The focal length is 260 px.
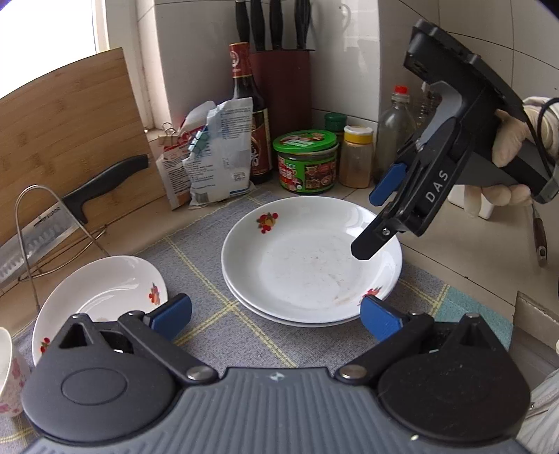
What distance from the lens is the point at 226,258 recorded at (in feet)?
0.837

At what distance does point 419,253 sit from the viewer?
0.291 meters

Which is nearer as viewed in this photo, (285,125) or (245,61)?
(245,61)

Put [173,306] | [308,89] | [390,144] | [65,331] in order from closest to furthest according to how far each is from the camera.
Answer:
[65,331], [173,306], [390,144], [308,89]

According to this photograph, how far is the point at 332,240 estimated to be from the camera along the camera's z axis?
309mm

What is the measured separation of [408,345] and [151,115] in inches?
22.48

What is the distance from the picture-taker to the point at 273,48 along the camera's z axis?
417 mm

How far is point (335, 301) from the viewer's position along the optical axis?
0.784ft

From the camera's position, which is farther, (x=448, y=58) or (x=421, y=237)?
(x=421, y=237)

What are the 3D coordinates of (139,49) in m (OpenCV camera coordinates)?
(-0.275, -0.369, 0.368)

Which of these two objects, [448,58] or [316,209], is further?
[316,209]

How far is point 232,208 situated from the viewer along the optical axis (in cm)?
38.9

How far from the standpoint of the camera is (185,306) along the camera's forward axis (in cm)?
12.4

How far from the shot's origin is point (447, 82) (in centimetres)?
12.6

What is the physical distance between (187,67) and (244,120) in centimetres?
16.4

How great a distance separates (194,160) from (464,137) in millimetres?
348

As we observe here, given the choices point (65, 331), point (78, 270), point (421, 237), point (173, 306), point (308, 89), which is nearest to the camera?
point (65, 331)

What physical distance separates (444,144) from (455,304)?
0.183 m

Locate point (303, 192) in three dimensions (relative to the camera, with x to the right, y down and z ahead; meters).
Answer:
(0.041, -0.066, 0.410)

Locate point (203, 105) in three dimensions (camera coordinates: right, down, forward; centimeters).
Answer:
(-12.6, -21.8, 39.4)

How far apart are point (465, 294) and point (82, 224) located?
1.556ft

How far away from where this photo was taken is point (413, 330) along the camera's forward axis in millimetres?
77

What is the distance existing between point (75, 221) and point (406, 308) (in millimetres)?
401
